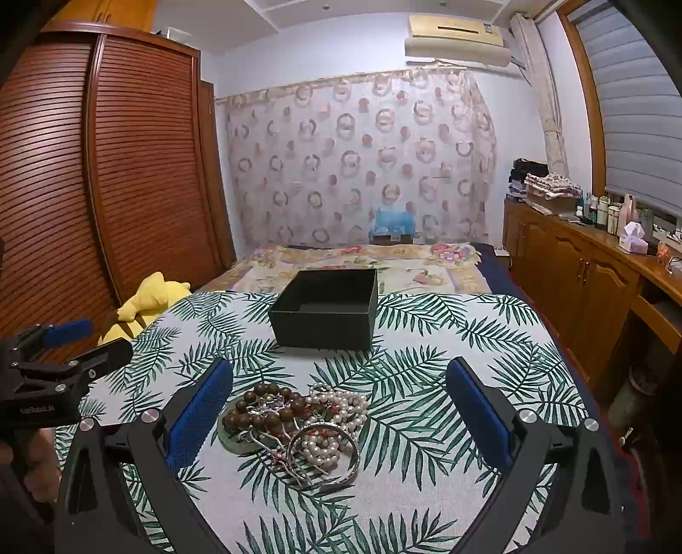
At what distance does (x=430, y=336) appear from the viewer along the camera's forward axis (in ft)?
1.084

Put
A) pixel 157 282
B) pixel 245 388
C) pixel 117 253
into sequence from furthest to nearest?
pixel 117 253, pixel 157 282, pixel 245 388

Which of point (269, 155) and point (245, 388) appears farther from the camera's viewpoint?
point (269, 155)

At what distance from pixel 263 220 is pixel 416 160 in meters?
1.451

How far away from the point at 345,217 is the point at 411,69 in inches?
56.88

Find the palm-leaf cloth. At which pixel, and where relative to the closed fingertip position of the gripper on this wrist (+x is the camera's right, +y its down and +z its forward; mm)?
[426, 426], offset (80, 94, 84)

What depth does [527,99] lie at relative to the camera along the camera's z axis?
135.4 centimetres

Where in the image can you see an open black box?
[325,309]

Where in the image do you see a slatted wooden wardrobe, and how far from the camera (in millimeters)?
(128, 170), 743 millimeters

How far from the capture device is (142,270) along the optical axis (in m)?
0.889

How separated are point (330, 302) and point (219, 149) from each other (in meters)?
2.376

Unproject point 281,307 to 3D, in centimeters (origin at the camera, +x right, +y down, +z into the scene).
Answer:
(-8.1, 2.8, 36.2)

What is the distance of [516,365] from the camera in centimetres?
25.3

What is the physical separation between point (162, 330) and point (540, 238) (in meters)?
1.937

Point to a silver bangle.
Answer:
(323, 451)

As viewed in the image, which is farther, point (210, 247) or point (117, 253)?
point (210, 247)

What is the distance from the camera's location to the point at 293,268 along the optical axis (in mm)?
1427

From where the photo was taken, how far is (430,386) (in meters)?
0.256

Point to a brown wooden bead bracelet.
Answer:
(264, 406)

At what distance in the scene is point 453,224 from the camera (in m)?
1.999

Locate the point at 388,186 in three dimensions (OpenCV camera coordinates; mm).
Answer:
(397, -828, 2028)

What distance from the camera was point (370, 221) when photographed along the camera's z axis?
2.172 meters
